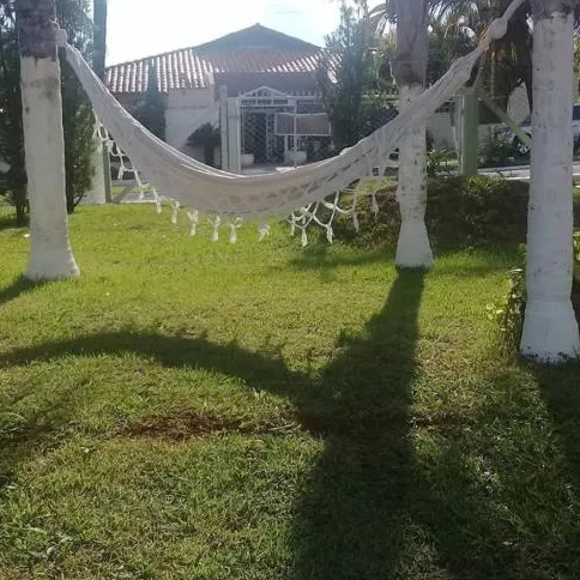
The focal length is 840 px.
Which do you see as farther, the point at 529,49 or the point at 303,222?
the point at 529,49

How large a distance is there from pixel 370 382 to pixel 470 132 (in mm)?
6304

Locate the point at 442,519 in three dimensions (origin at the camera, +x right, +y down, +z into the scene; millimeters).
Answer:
(479, 720, 2655)

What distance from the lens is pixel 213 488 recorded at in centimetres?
287

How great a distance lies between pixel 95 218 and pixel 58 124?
4.22 metres

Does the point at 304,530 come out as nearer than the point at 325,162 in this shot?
Yes

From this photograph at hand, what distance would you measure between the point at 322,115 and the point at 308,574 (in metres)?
15.3

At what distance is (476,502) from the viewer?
8.98 feet

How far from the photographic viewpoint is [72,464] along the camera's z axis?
307 centimetres

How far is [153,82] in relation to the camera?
20.5 metres

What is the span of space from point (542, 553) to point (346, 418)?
1084 mm

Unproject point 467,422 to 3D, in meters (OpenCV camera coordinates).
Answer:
(0.70, 0.52, 3.30)

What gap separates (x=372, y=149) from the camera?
14.5ft

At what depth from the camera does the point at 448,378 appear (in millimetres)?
3760

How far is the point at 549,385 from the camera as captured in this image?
3.54 metres

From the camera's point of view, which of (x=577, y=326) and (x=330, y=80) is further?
(x=330, y=80)

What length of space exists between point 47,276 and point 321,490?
3662 millimetres

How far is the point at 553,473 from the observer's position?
2.89m

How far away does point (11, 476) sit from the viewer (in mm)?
2982

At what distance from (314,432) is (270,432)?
174mm

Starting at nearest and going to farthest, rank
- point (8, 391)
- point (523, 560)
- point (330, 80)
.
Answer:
point (523, 560) < point (8, 391) < point (330, 80)

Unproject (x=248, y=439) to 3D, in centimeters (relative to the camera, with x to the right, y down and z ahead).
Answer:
(-16, 57, 325)

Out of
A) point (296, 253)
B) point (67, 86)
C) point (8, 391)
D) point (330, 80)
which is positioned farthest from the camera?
point (330, 80)
